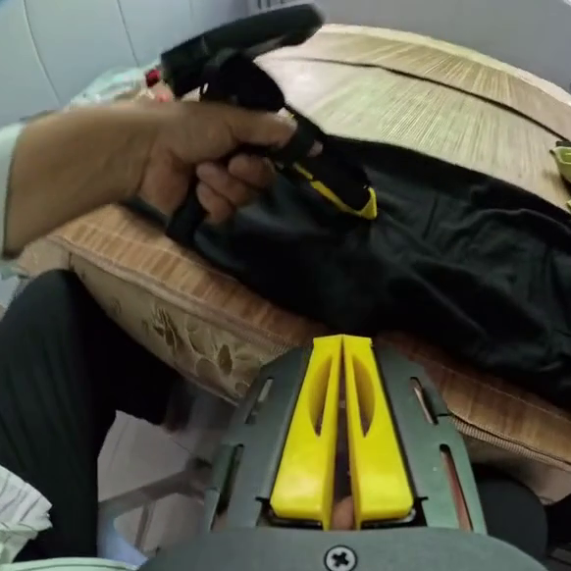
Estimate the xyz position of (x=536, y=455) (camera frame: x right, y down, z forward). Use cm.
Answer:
(19.9, 12.8, 12.6)

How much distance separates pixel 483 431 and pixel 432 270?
0.137m

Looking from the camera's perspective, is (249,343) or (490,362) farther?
(249,343)

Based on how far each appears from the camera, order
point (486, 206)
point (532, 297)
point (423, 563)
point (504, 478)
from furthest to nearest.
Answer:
point (486, 206)
point (532, 297)
point (504, 478)
point (423, 563)

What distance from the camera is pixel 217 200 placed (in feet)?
0.607

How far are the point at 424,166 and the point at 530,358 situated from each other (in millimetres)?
265

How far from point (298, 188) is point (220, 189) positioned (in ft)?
0.476

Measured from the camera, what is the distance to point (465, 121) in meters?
0.429

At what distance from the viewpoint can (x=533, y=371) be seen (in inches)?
5.68

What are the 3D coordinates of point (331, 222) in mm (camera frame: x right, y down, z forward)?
(44, -64, 274)

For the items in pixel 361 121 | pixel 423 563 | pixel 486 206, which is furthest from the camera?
pixel 361 121

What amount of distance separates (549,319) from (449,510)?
25.1 centimetres

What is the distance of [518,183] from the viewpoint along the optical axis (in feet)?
1.031

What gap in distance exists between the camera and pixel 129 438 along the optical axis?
2.652 feet

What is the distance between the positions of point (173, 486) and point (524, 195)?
2.764ft

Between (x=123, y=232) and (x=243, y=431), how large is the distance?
36.6cm

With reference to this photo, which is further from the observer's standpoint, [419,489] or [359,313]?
[359,313]

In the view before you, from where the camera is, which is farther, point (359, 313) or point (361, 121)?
point (361, 121)

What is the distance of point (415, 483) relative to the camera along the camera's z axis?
0.049 metres

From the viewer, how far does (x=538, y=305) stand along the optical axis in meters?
0.188

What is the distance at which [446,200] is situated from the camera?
0.288 m

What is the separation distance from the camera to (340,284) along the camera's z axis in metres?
0.205

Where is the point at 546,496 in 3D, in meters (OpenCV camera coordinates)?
(0.265, 0.206, 0.132)
